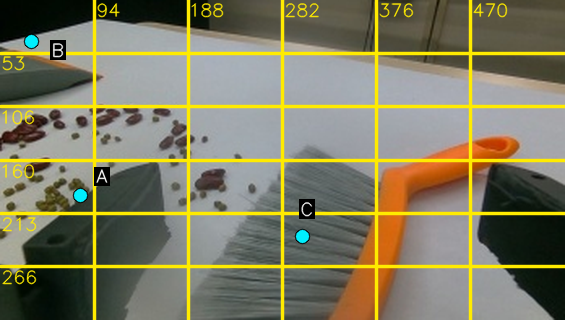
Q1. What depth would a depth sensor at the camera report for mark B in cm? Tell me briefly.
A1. The depth is 51.5 cm.

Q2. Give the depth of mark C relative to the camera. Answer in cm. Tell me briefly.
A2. The depth is 19.0 cm.

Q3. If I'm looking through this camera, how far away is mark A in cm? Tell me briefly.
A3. I'd say 21.9 cm.

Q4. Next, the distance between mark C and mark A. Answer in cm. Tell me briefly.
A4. About 14.0 cm, straight-line.

